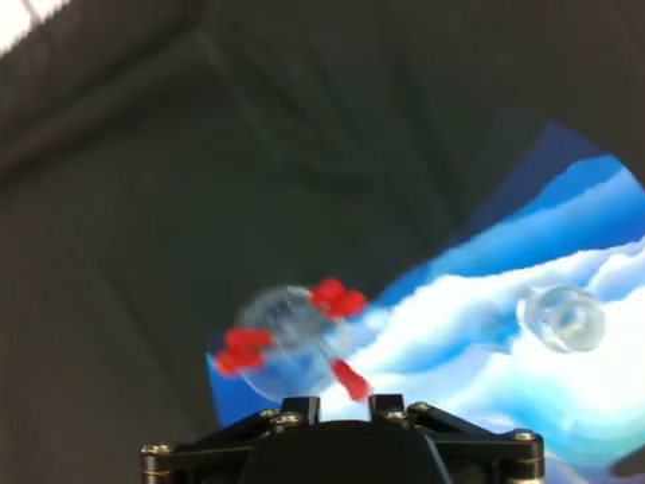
| pixel (x=104, y=281) distance from lens | 48 cm. |
| pixel (x=19, y=196)/pixel (x=247, y=317) closer to camera | Pixel (x=247, y=317). |
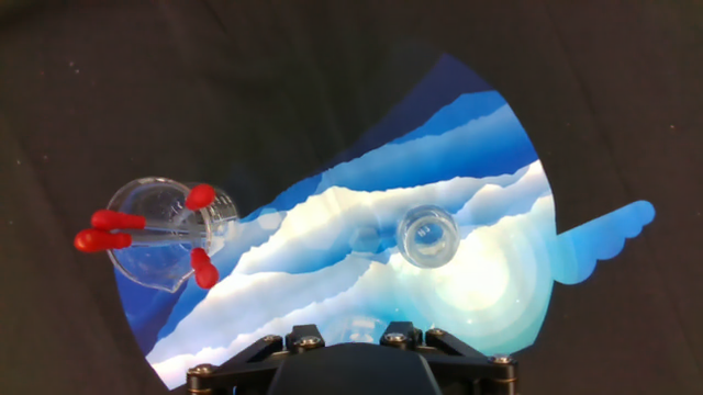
| pixel (x=71, y=98) distance from lens | 41 cm. |
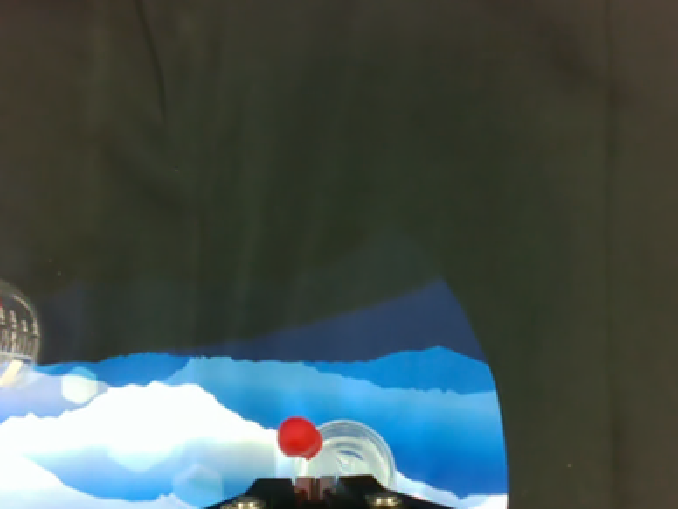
| pixel (x=364, y=415) distance from lens | 40 cm. |
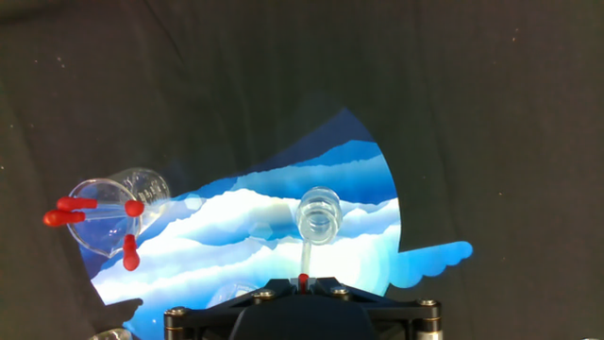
| pixel (x=349, y=128) distance from lens | 45 cm. |
